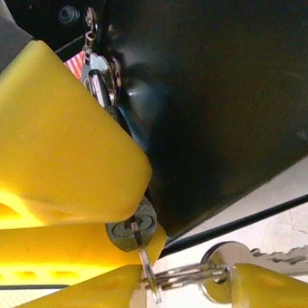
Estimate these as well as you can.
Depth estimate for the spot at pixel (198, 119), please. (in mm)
72 mm or so.
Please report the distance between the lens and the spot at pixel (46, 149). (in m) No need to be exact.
The depth is 0.07 m.
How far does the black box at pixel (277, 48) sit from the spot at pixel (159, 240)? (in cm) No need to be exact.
They're about 7 cm apart.
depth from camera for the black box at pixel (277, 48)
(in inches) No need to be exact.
It's about 2 in away.
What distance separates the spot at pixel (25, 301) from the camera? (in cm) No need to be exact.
I'd estimate 67 cm.
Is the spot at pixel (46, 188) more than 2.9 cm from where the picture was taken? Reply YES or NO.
YES.
